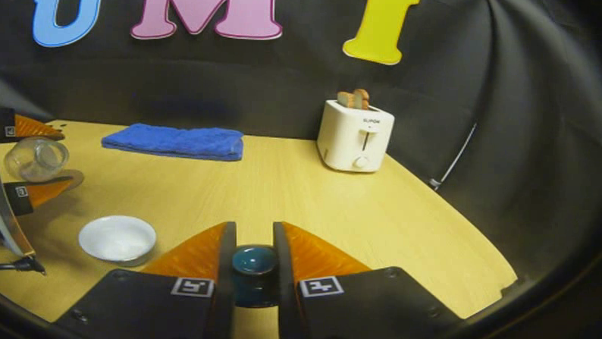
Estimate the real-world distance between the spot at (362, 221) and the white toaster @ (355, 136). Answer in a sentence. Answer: The distance is about 210 mm.
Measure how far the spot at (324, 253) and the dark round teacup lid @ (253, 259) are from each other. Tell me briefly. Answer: Somewhere around 33 mm.
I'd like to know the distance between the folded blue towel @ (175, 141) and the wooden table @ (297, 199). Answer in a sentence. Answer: My estimate is 351 mm.
